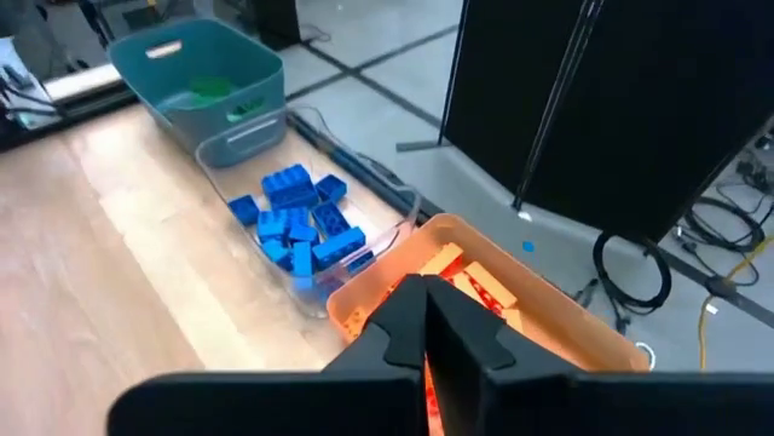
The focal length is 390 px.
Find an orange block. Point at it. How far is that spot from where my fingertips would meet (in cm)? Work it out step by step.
Where the fingertips would meet: pixel (426, 287), depth ≈ 10.9 cm
Orange block: pixel (479, 274), depth ≈ 44.3 cm
Ahead = object depth - fingertip depth = 44.3 - 10.9 = 33.4 cm
Right of the fingertips ≈ 9.2 cm
Down from the fingertips ≈ 4.2 cm
Total distance = √(ahead² + right² + down²) = √(33.4² + 9.2² + 4.2²) = 34.9 cm
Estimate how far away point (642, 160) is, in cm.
126.8
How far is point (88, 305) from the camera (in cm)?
44.5
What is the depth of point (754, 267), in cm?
151.1
